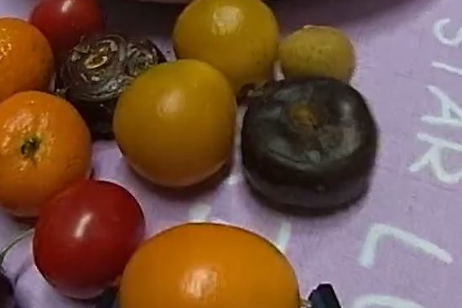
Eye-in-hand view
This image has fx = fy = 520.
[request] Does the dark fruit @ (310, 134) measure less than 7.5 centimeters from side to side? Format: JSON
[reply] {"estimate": true}
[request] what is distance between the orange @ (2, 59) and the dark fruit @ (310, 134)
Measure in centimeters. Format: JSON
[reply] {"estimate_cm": 10.2}
